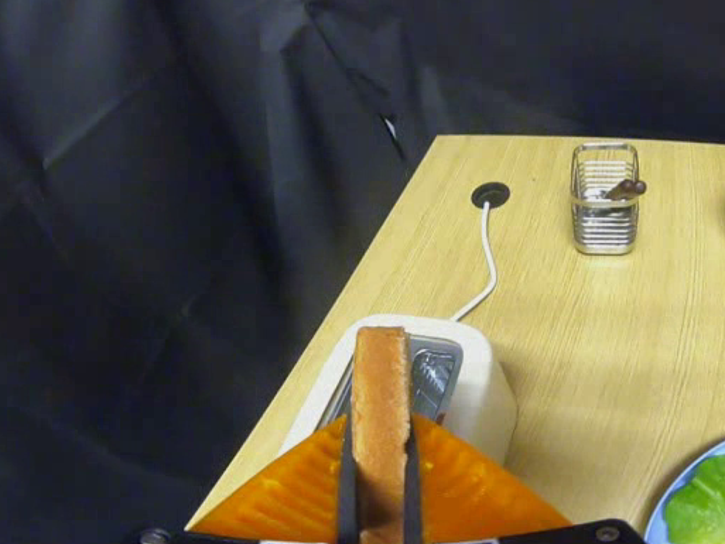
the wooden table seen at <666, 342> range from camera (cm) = 38.1
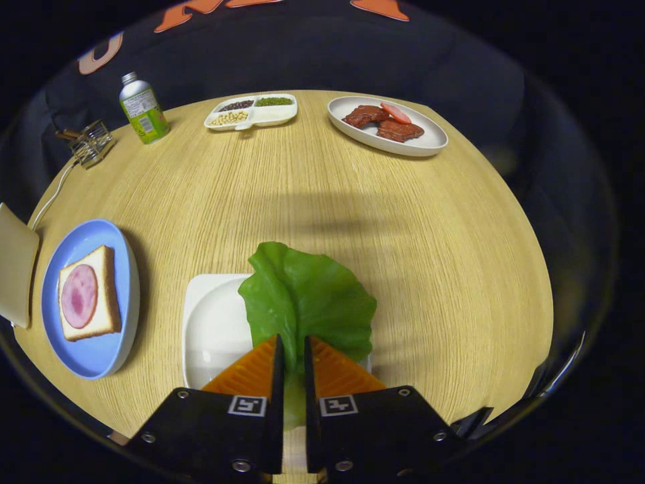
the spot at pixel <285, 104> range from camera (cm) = 32.5
